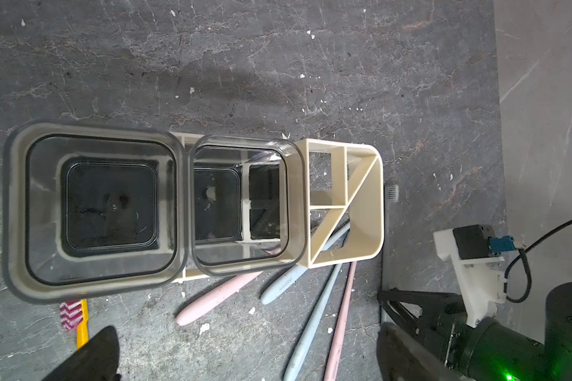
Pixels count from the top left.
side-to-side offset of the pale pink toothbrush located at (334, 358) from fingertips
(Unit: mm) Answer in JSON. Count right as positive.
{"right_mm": 102}
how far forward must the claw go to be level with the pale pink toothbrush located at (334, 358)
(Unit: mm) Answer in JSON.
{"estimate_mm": 136}
